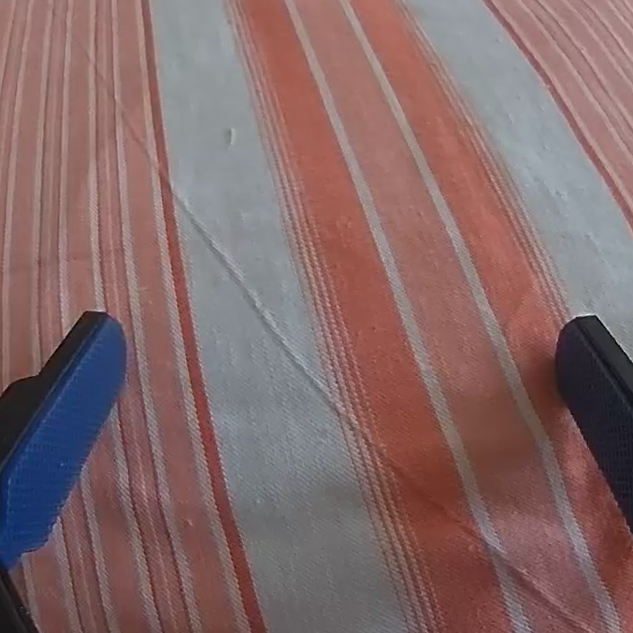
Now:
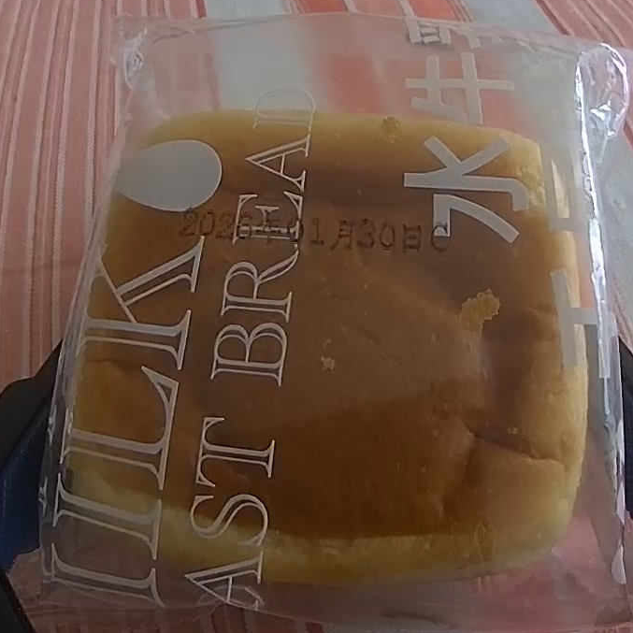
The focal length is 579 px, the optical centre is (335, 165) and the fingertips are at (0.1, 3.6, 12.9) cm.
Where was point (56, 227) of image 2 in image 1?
[6, 235]
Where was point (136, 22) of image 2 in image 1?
[85, 34]
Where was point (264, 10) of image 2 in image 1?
[206, 16]
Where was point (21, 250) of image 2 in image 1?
out of view
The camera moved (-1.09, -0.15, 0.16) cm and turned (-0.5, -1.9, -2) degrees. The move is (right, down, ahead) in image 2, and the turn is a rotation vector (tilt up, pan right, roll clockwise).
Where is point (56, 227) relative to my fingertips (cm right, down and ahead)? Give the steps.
Same point in image 1: (6, 235)
Lens distortion: too large to triangulate
Depth by eye ≈ 13.4 cm
Right of the camera ≈ -7.1 cm
Down from the camera ≈ 1.6 cm
Offset = (right, down, depth) − fingertips = (-7.1, 1.6, 13.4) − (0.1, 3.6, 12.9) = (-7.2, -2.0, 0.5) cm
Between the fingers? no
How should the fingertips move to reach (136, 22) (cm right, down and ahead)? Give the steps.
Same point in image 1: (85, 34)
Lens distortion: too large to triangulate
Depth by eye ≈ 17.7 cm
Right of the camera ≈ -6.5 cm
Down from the camera ≈ -4.6 cm
Offset = (right, down, depth) − fingertips = (-6.5, -4.6, 17.7) − (0.1, 3.6, 12.9) = (-6.6, -8.2, 4.8) cm
Between the fingers? no
